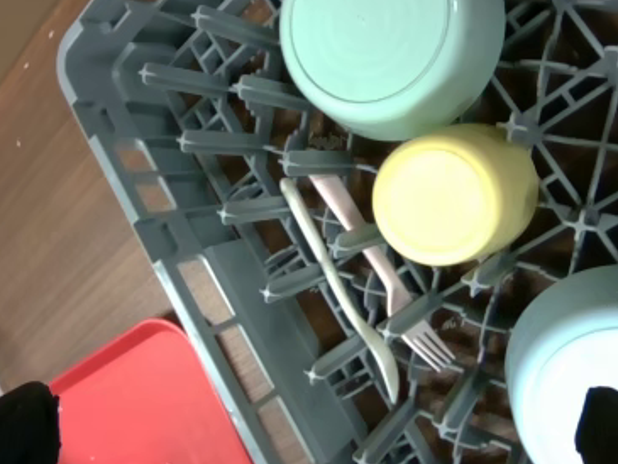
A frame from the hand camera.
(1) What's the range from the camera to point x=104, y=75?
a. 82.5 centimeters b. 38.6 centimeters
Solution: b. 38.6 centimeters
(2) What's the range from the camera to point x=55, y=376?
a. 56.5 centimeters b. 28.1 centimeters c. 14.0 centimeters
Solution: a. 56.5 centimeters
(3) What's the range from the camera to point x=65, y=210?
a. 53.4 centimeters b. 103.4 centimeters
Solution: a. 53.4 centimeters
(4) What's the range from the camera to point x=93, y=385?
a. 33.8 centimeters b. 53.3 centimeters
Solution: b. 53.3 centimeters
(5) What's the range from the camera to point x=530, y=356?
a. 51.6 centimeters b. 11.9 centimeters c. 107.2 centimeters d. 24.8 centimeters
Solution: d. 24.8 centimeters
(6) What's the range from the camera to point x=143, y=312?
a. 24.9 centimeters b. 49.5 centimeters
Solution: b. 49.5 centimeters
